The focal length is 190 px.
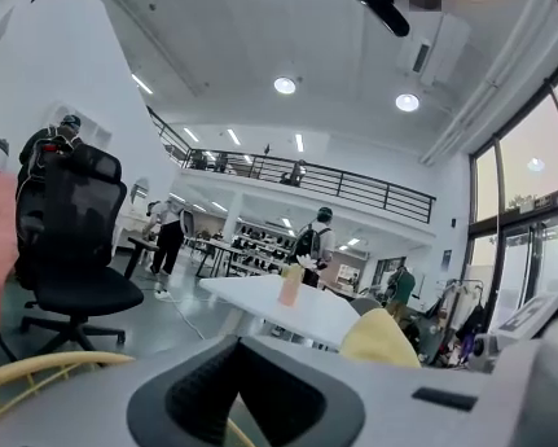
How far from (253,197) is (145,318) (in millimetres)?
4781

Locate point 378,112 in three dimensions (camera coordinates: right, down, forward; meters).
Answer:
(3.019, -3.251, 5.261)

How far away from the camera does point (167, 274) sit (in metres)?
2.962

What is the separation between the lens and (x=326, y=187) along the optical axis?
5556 millimetres

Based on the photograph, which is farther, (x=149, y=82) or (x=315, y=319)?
(x=149, y=82)

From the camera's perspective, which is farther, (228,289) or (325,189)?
(325,189)

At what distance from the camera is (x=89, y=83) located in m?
1.583

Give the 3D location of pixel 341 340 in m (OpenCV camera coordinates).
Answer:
(0.167, 0.288, 0.444)

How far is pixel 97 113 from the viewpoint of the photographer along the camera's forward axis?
6.117ft

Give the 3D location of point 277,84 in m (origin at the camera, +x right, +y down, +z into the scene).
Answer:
(0.097, -3.596, 4.571)

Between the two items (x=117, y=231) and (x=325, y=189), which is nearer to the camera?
(x=117, y=231)

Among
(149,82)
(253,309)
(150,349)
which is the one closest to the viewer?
(253,309)

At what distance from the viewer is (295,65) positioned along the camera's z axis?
465.6 cm

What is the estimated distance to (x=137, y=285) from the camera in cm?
191.6

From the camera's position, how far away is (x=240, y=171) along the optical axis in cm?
619.4

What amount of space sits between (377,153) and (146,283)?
265.70 inches

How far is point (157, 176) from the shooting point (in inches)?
144.75

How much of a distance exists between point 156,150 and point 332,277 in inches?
261.66

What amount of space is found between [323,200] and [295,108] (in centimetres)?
295.9

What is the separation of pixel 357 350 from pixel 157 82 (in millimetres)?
7991

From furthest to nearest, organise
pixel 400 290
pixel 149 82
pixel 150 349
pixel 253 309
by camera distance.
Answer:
pixel 149 82
pixel 400 290
pixel 150 349
pixel 253 309

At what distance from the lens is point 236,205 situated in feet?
18.436

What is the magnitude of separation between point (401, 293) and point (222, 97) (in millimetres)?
7352
